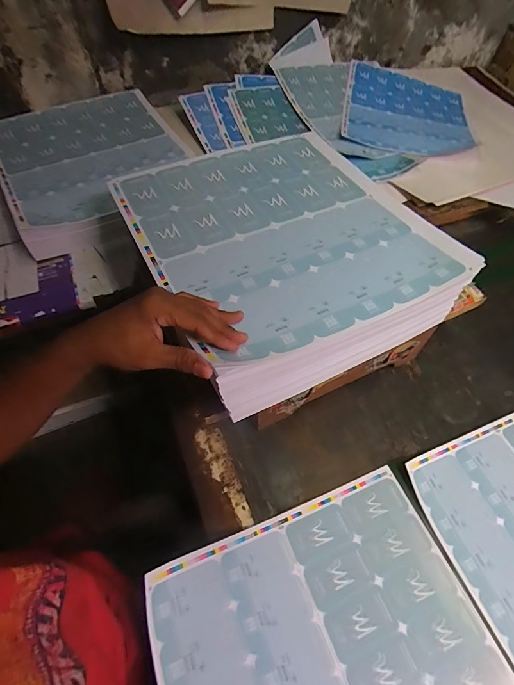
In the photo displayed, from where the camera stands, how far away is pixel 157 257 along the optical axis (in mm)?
474

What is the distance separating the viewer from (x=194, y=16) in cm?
83.2

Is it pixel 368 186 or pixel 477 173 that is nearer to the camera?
pixel 368 186

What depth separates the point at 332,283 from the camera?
44.5 cm

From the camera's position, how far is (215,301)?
16.47 inches

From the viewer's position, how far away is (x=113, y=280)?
65.4 cm

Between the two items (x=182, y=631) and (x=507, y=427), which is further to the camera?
(x=507, y=427)

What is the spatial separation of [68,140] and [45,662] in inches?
35.85

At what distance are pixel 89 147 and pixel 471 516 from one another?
99.9 centimetres

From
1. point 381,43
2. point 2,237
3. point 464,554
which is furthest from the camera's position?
point 381,43

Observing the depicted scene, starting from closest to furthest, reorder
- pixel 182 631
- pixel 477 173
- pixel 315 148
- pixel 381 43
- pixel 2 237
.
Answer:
pixel 182 631, pixel 315 148, pixel 2 237, pixel 477 173, pixel 381 43

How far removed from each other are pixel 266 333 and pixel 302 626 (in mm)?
367

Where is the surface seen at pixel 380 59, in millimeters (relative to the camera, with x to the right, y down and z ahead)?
(375, -860, 1115)

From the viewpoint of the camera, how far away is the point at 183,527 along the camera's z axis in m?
0.563

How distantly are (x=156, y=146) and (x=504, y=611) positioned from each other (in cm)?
99.2

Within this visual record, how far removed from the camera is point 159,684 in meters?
0.377

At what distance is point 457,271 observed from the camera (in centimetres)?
44.7

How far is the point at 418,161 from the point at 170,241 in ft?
2.174

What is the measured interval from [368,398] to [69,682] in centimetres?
52.5

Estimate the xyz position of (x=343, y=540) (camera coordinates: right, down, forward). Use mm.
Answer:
(124, 282, 522)

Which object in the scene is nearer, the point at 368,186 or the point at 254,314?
the point at 254,314

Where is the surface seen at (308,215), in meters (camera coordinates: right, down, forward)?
(0.074, -0.181, 0.524)

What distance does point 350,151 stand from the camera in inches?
34.98
